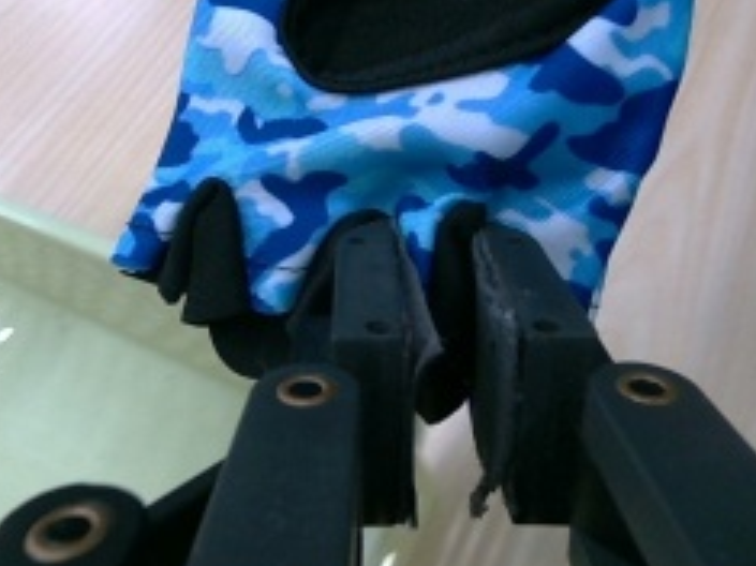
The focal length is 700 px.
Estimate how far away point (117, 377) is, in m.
0.263
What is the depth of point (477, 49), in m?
0.095
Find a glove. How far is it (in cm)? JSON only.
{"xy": [439, 40], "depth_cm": 10.1}
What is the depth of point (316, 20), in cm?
10.8
